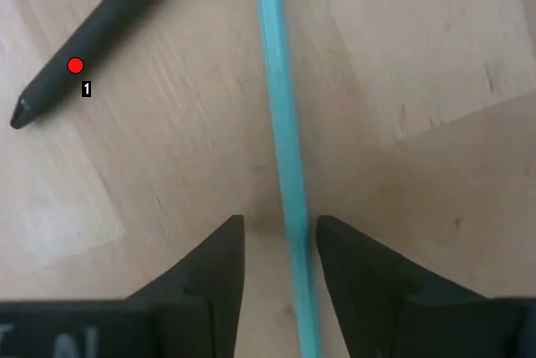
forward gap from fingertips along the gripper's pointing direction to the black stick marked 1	6mm
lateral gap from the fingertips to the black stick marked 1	65mm to the left
